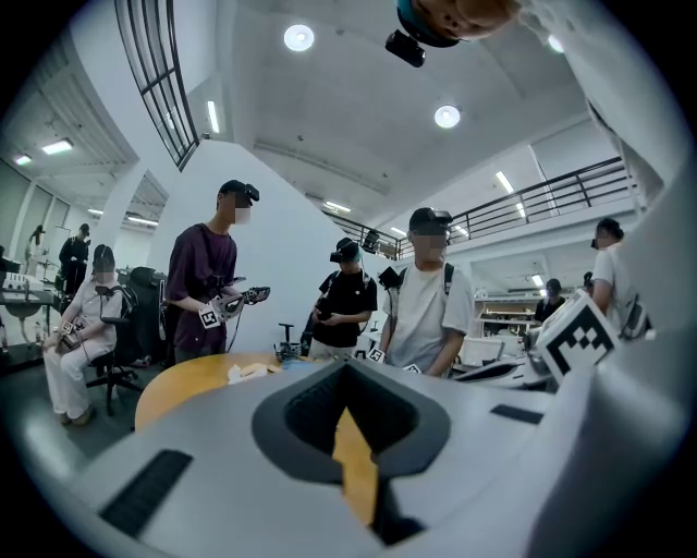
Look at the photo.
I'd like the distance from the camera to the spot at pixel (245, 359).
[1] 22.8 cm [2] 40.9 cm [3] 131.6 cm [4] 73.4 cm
4

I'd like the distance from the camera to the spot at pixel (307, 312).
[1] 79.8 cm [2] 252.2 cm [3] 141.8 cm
2

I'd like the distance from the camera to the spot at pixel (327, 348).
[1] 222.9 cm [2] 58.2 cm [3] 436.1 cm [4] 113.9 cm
4

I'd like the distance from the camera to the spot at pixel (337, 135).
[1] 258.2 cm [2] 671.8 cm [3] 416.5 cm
3

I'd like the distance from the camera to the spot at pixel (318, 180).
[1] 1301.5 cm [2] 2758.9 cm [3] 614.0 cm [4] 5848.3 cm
3

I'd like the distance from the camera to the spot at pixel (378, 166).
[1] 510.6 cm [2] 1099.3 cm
1

